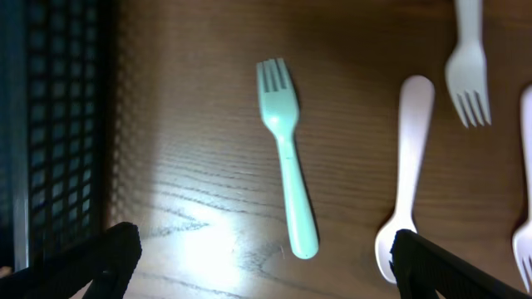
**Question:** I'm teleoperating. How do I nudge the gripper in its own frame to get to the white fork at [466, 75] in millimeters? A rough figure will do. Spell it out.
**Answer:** right by one hundred forty-six millimetres, up by thirty-nine millimetres, forward by one hundred twenty-seven millimetres

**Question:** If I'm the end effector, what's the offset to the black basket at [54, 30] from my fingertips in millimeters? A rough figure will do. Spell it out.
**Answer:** left by one hundred fifteen millimetres, up by sixty-nine millimetres, forward by eighty-seven millimetres

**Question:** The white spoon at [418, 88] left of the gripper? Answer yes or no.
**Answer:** no

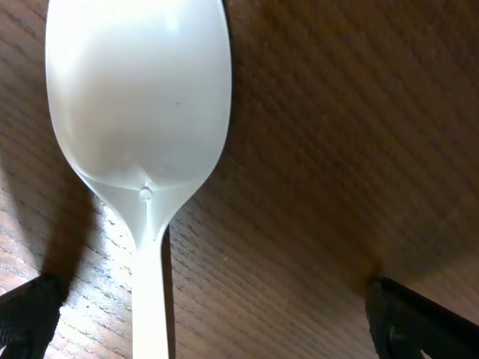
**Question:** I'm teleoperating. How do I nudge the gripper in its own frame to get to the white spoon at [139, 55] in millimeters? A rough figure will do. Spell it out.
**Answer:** left by thirteen millimetres, up by sixty-six millimetres, back by zero millimetres

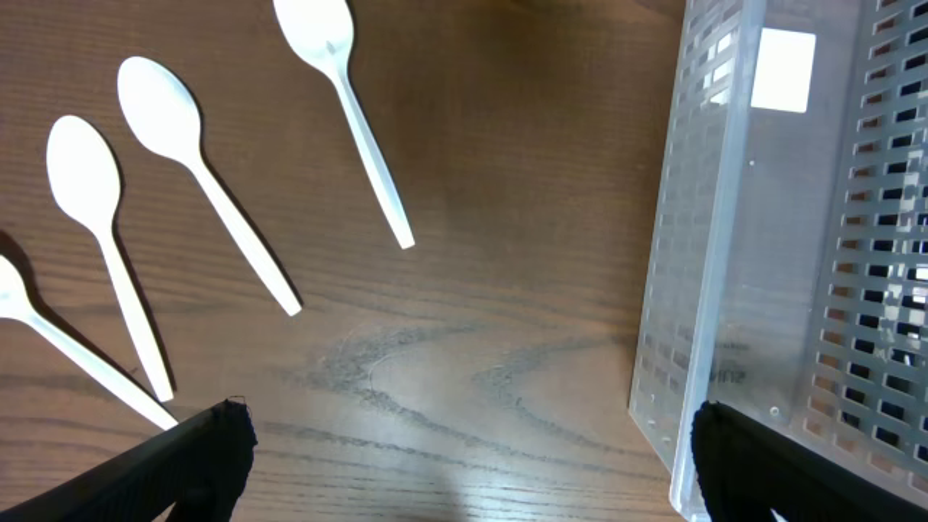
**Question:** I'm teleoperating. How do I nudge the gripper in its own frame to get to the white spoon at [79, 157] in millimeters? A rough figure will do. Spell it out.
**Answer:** left by two hundred seventeen millimetres, up by ten millimetres, forward by one hundred eighty-nine millimetres

